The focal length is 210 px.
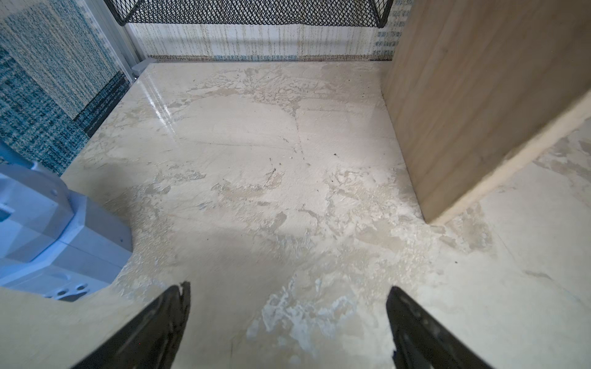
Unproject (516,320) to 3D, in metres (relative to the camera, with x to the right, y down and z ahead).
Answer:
(0.158, 0.090, 0.141)

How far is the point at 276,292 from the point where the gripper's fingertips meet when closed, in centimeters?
6.6

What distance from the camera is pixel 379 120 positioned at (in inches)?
10.30

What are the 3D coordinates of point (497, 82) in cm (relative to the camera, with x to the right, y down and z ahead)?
(12.2, -5.2, 11.9)

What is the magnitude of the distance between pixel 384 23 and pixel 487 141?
187 millimetres

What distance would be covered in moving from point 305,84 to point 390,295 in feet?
0.942

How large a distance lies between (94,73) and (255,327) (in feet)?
1.388

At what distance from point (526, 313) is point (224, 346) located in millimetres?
209

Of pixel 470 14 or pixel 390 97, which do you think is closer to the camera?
pixel 470 14

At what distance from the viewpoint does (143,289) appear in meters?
0.157

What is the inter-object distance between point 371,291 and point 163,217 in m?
0.186

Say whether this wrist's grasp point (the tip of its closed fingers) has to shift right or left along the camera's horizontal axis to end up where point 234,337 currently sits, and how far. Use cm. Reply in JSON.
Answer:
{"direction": "left", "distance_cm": 3.5}

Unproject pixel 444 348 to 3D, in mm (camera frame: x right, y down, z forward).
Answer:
(50, 50, 65)

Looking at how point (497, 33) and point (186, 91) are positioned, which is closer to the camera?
point (497, 33)

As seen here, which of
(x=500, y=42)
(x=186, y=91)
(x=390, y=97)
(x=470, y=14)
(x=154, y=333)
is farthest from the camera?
(x=186, y=91)

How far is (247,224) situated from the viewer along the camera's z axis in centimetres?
18.5

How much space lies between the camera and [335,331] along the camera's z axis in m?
0.140

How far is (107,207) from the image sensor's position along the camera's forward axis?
198 mm

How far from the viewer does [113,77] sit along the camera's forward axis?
364mm

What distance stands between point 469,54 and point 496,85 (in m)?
0.035

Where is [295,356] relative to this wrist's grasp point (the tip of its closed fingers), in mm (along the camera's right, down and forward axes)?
(6, 56, 38)

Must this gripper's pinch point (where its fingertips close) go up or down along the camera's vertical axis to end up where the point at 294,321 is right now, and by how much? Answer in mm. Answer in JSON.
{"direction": "down", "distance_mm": 42}

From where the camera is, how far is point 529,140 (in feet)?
0.334

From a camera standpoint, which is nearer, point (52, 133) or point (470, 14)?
point (470, 14)

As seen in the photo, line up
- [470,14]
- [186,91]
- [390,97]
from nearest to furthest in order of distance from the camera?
[470,14] → [390,97] → [186,91]

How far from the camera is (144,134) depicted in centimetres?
25.8

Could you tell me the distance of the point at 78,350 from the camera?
137 millimetres
